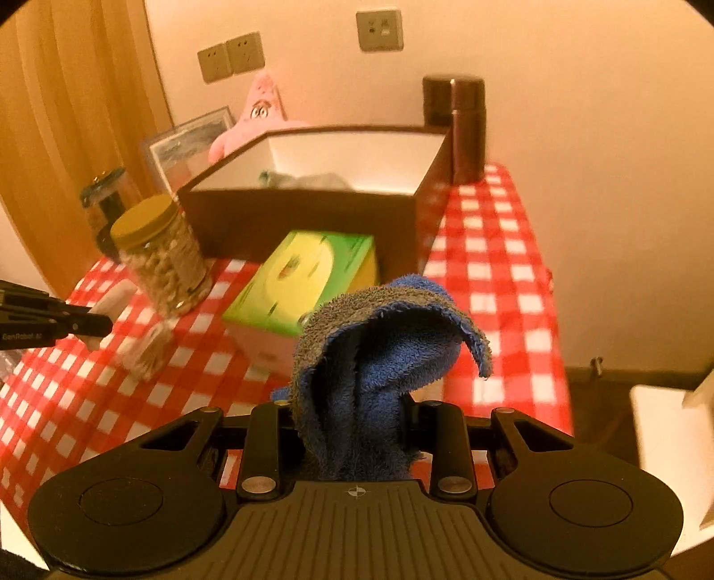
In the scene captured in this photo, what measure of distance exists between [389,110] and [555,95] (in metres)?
0.35

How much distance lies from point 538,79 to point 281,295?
2.061ft

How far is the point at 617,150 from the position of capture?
495mm

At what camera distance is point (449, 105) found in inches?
18.25

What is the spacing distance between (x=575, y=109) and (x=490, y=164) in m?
0.24

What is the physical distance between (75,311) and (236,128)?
1.818ft

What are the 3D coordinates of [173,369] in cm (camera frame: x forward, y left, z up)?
(33.9, 21.1, -7.1)

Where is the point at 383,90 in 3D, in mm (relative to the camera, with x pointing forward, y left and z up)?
(569, -55, 437)

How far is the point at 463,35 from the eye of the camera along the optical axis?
0.45m

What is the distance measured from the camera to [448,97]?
452 mm

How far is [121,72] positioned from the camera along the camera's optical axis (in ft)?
1.55

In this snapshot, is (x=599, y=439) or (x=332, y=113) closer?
(x=332, y=113)

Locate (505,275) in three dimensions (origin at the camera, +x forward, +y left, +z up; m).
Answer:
(0.374, -0.179, 0.039)

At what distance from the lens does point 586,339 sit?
34.94 inches

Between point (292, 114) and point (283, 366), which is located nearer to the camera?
point (283, 366)

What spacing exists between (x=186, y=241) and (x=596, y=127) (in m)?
0.78

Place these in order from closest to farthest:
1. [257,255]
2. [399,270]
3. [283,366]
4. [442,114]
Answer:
[283,366] < [399,270] < [257,255] < [442,114]

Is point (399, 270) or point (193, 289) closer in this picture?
point (399, 270)

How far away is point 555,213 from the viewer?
65.4 centimetres

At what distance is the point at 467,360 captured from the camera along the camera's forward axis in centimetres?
30.1

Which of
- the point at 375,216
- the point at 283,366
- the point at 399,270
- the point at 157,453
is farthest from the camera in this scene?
the point at 399,270

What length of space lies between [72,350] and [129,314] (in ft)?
0.41

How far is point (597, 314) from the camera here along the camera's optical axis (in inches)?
32.02
